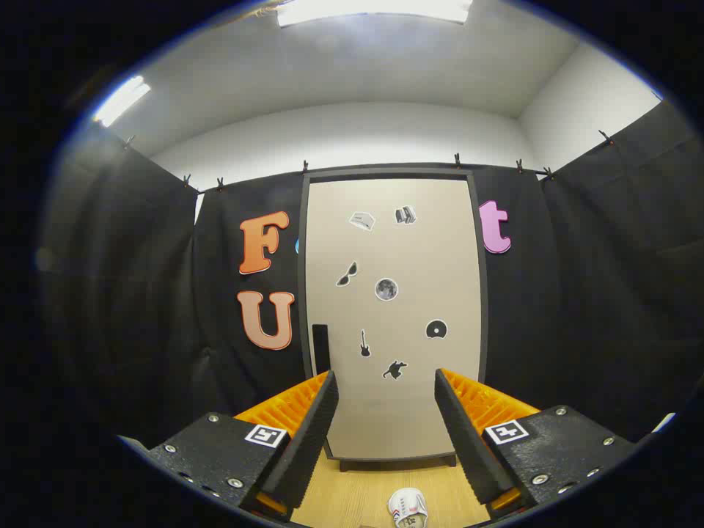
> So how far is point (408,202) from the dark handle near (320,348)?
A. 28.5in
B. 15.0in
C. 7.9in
B
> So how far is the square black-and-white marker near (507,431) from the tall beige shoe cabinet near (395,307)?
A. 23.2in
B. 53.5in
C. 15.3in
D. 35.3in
C
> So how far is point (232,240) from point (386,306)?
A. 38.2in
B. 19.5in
A
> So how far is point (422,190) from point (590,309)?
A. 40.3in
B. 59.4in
A
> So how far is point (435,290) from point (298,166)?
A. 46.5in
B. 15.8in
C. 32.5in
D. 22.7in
A
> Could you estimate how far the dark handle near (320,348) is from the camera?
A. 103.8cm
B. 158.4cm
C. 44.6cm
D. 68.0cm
C
